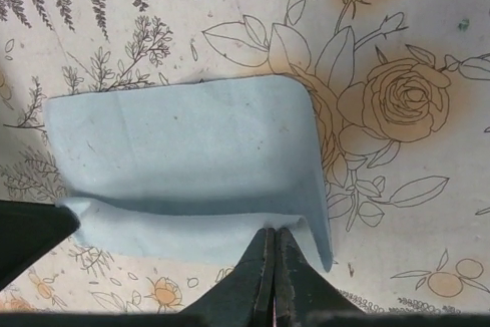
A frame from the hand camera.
How wide does the hand have to open to take the light blue cloth near (x=189, y=158)?
7.7 centimeters.
